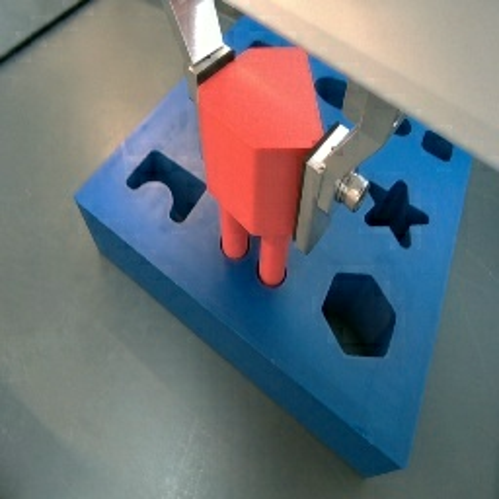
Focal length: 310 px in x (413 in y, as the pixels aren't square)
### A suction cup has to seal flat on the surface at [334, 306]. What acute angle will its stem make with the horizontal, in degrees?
0

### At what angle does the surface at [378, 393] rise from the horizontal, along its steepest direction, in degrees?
0

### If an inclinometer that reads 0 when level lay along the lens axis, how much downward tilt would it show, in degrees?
57

